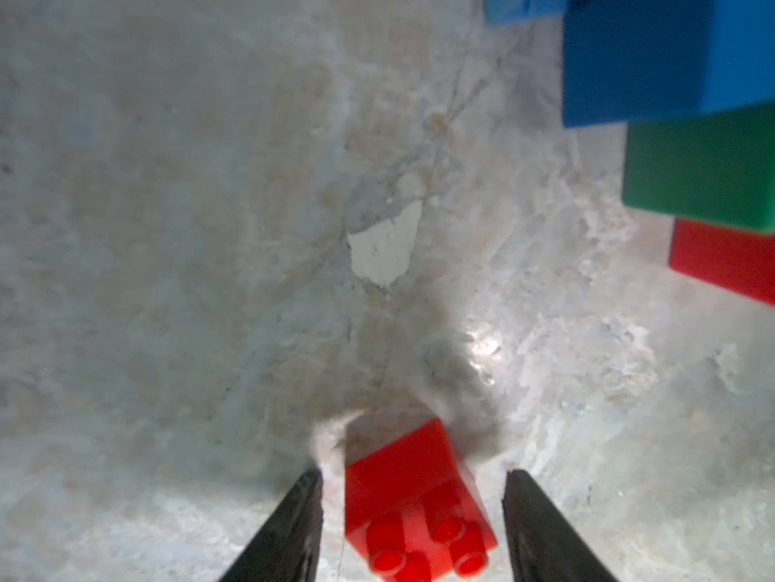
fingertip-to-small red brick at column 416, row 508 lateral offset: Right 0.1 centimeters
